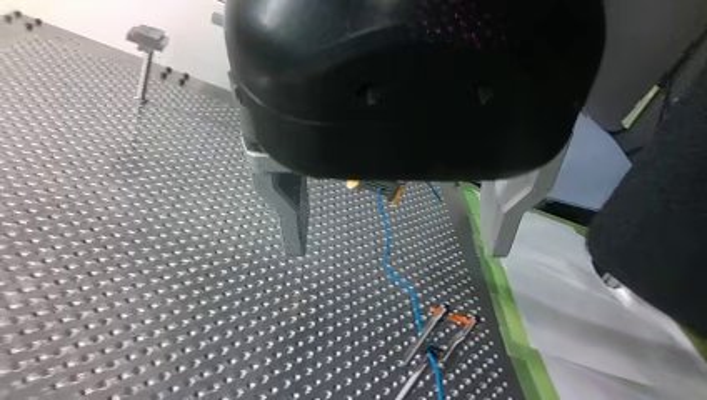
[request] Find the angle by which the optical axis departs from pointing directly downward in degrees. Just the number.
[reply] 62
